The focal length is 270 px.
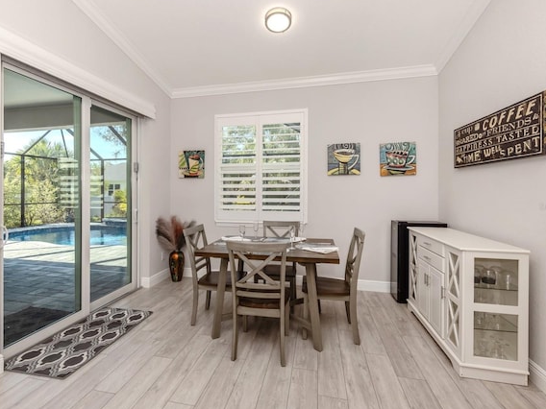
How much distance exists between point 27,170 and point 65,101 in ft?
2.73

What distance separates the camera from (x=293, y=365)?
214 centimetres

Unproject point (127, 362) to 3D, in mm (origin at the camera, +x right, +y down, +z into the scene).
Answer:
(-1171, 1269, 2151)

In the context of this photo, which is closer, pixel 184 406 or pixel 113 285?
pixel 184 406

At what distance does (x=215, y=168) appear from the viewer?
167 inches

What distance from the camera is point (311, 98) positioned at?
13.0ft

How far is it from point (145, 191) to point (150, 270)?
3.76ft

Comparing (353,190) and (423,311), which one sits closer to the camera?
(423,311)

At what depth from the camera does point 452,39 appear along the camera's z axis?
121 inches

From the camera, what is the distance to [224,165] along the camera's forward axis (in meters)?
4.22

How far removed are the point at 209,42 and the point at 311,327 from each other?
336cm

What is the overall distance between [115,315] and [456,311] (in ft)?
10.8

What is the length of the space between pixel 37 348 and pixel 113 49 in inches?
126

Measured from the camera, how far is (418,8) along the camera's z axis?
2723 mm

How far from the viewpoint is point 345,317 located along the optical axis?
301cm

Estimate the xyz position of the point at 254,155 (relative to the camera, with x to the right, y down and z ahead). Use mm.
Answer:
(-289, -749, 4118)

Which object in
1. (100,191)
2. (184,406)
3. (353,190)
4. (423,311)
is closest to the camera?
(184,406)

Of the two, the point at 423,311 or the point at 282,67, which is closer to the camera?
the point at 423,311

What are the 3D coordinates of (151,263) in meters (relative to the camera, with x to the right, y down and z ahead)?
(-1.78, 0.86, 3.93)

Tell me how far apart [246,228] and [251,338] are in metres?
1.83

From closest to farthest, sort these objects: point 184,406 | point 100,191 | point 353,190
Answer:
point 184,406 < point 100,191 < point 353,190

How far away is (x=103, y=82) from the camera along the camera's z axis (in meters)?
2.99

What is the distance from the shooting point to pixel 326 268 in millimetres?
3976
